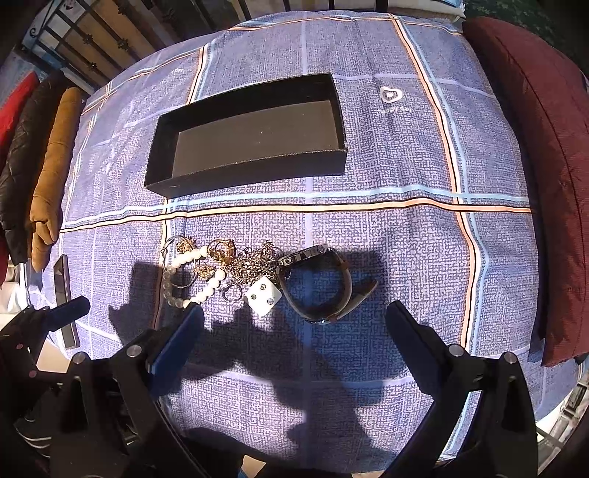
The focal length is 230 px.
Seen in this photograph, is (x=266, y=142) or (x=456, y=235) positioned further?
(x=266, y=142)

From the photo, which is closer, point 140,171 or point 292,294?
point 292,294

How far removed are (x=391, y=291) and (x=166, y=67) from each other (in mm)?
495

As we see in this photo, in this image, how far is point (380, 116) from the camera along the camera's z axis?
0.659 feet

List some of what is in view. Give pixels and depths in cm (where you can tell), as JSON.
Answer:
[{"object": "silver chain", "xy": [254, 267]}, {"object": "maroon cushion", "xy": [534, 166]}, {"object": "dark phone", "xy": [60, 281]}, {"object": "wristwatch", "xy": [320, 283], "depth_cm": 18.8}, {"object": "pearl bracelet", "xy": [191, 279]}, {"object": "white earring card", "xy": [263, 294], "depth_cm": 19.2}]

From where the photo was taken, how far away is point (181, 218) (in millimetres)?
221

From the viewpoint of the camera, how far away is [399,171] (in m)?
0.19

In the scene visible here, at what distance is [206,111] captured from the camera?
216mm

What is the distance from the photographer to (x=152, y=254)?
0.722ft

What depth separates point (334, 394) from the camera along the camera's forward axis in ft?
0.52

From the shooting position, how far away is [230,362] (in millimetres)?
180

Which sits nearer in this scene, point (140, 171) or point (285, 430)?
point (285, 430)

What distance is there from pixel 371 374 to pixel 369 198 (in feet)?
0.52

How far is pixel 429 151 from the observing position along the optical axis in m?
0.18

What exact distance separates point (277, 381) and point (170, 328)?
12.9 centimetres

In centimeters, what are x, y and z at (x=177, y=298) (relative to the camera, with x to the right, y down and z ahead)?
(-11.6, 6.0, 19.9)

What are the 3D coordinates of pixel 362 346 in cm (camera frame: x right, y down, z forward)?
(5.8, 9.0, 16.8)

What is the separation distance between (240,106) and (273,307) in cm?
21.5
